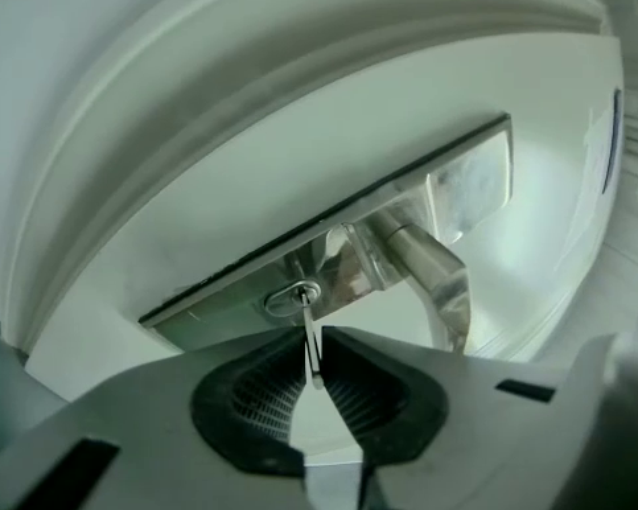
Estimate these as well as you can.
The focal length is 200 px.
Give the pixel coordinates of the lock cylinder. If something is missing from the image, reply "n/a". (289,300)
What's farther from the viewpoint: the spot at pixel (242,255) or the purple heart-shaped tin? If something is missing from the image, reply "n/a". n/a
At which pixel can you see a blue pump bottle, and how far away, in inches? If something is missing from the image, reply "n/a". n/a
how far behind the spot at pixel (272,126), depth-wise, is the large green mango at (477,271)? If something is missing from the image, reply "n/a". n/a
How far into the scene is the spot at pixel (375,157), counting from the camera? 3.9 inches.
